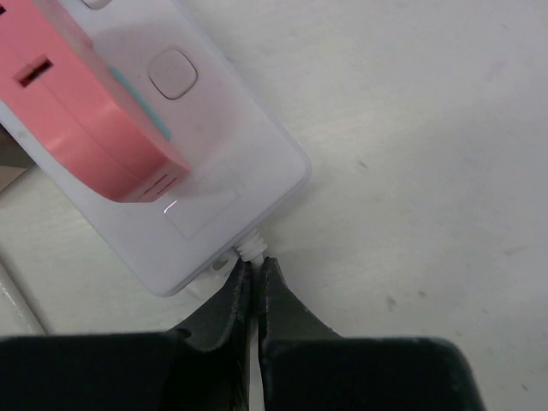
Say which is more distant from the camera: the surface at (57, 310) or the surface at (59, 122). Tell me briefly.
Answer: I think the surface at (57, 310).
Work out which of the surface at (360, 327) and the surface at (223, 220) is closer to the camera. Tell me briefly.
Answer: Should be the surface at (223, 220).
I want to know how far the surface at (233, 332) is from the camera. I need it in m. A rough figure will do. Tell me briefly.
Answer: It's about 0.07 m away.
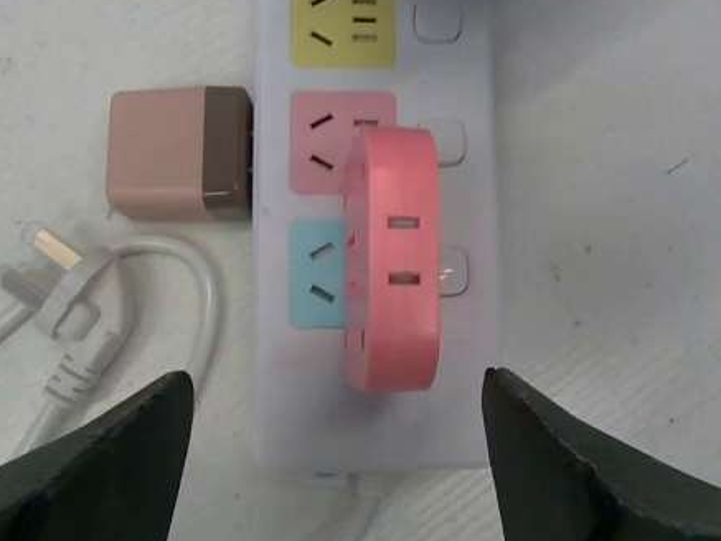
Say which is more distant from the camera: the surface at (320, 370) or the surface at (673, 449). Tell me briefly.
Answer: I think the surface at (673, 449).
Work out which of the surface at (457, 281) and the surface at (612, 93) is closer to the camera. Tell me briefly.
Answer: Should be the surface at (457, 281).
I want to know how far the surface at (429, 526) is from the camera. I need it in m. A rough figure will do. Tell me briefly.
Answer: It's about 0.22 m away.
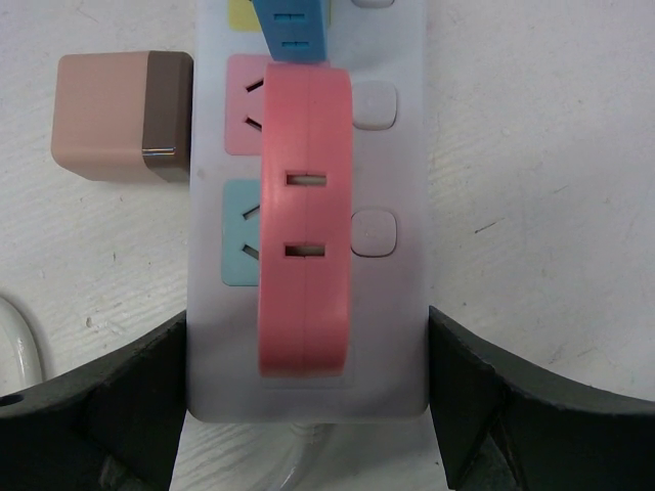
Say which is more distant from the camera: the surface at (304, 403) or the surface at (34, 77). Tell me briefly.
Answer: I think the surface at (34, 77).
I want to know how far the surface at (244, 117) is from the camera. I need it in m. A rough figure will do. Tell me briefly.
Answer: It's about 0.13 m away.
